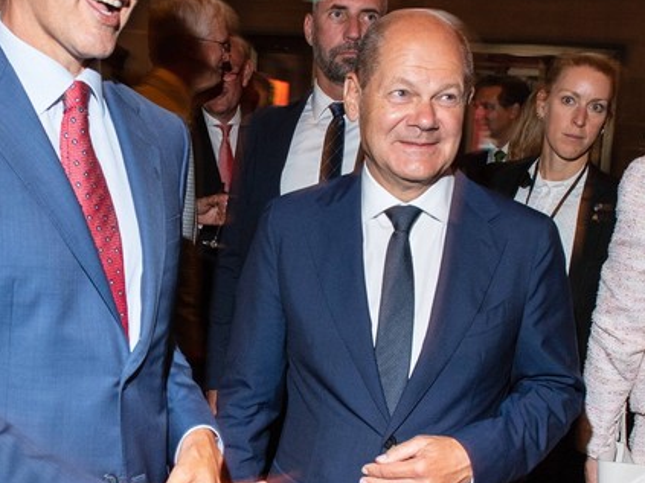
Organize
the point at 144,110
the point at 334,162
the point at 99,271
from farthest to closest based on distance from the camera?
1. the point at 334,162
2. the point at 144,110
3. the point at 99,271

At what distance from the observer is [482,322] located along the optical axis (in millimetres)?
2005

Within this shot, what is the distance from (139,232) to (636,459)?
154cm

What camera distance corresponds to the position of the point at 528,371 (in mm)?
2115

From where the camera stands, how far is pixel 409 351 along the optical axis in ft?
6.54

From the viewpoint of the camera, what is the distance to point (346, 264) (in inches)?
80.9

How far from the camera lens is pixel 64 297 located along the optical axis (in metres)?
1.49

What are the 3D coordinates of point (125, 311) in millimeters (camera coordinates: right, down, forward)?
(-303, 108, 1591)

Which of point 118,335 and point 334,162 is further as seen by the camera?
point 334,162

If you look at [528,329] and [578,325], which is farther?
[578,325]

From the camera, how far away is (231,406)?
210 centimetres

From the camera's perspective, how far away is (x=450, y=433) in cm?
197

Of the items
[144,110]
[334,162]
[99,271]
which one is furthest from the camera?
[334,162]

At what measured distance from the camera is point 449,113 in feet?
6.81

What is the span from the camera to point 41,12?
1.61 m

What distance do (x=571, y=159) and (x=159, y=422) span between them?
235 cm

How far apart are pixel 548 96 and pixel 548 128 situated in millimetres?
154

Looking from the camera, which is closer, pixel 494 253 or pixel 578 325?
pixel 494 253

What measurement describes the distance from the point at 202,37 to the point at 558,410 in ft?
7.66

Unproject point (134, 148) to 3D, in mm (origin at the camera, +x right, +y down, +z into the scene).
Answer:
(-318, -157, 1762)

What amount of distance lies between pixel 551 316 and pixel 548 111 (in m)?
1.76

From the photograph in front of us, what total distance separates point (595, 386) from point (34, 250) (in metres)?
1.64

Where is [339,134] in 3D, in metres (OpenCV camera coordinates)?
(0.05, -0.33, 3.26)
